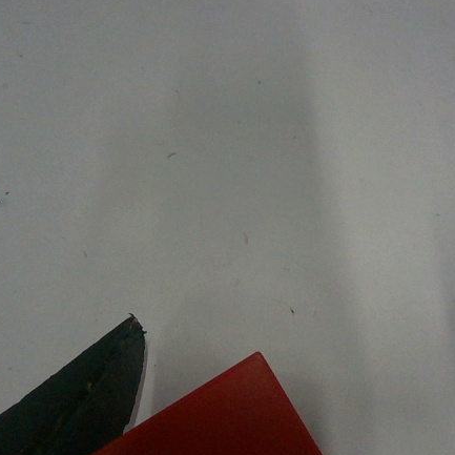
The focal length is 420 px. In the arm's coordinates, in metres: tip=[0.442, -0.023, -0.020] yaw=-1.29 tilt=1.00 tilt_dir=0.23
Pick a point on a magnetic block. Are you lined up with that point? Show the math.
Magnetic block: pixel (216, 433)
Going straight down, the gripper lands at: (313, 345)
Error right in the image ≈ -0.021 m
Error up in the image ≈ -0.023 m
Image right, in the arm's axes = (cos(yaw), sin(yaw)) = (cos(-1.29), sin(-1.29)) = (0.277, -0.961)
Image up, in the arm's axes = (-sin(yaw), cos(yaw)) = (0.961, 0.277)
Move = error right × image right + error up × image up = -0.021 × (0.277, -0.961) + (-0.023) × (0.961, 0.277) = (-0.028, 0.014) m
Goal = tip + move = (0.442, -0.023) + (-0.028, 0.014) = (0.414, -0.009) m
Length of the move = √((-0.028)² + 0.014²) = 0.031 m
Lined up (within 0.02 m)? 0.031 ≥ 0.02, so no
